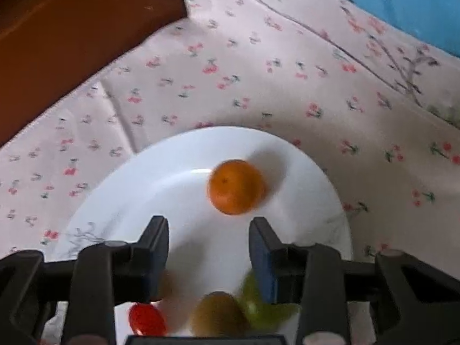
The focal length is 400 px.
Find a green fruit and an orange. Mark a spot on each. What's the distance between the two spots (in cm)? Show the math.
Green fruit: pixel (265, 318), depth ≈ 17.7 cm
Orange: pixel (235, 186), depth ≈ 22.7 cm
Difference in the image plane ≈ 5.9 cm
Depth difference = 22.7 - 17.7 = 5.0 cm
Distance = √(difference in the image plane² + depth difference²) = √(5.9² + 5.0²) = 7.7 cm
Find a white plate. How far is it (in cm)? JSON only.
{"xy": [163, 181], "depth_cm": 28.5}
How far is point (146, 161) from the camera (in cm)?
29.6
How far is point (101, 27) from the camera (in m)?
0.395
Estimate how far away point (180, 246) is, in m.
0.247
